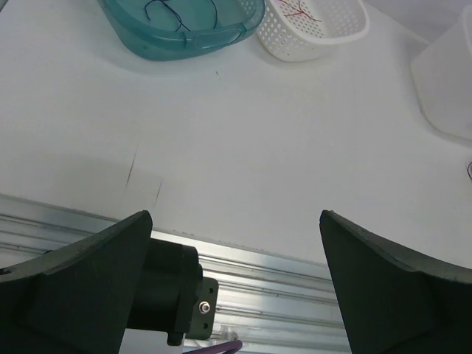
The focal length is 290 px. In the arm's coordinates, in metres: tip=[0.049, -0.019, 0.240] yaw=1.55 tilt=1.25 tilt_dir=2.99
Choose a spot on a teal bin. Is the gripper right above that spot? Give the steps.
Teal bin: at (159, 29)
Going straight down, the gripper lands at: (150, 260)
Error right in the image: about -0.028 m (measured parallel to the ground, though from here the point appears right of the landing spot)
Error up in the image: about 0.278 m
Image right, in the arm's axes = (cos(yaw), sin(yaw)) = (cos(1.55), sin(1.55)) = (0.021, 1.000)
Image up, in the arm's axes = (-sin(yaw), cos(yaw)) = (-1.000, 0.021)
Move = error right * image right + error up * image up = -0.028 * (0.021, 1.000) + 0.278 * (-1.000, 0.021) = (-0.279, -0.022) m
Goal = tip + move = (0.049, -0.019) + (-0.279, -0.022) = (-0.230, -0.041) m
Length of the move = sqrt((-0.279)^2 + (-0.022)^2) = 0.280 m
Lined up (within 0.02 m)? 0.280 >= 0.02, so no
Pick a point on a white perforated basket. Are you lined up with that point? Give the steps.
White perforated basket: at (282, 31)
Going straight down, the gripper lands at: (150, 260)
Error right in the image: about 0.169 m
Error up in the image: about 0.371 m
Image right, in the arm's axes = (cos(yaw), sin(yaw)) = (cos(1.55), sin(1.55)) = (0.021, 1.000)
Image up, in the arm's axes = (-sin(yaw), cos(yaw)) = (-1.000, 0.021)
Move = error right * image right + error up * image up = 0.169 * (0.021, 1.000) + 0.371 * (-1.000, 0.021) = (-0.367, 0.177) m
Goal = tip + move = (0.049, -0.019) + (-0.367, 0.177) = (-0.318, 0.158) m
Length of the move = sqrt((-0.367)^2 + 0.177^2) = 0.407 m
Lined up (within 0.02 m)? 0.407 >= 0.02, so no
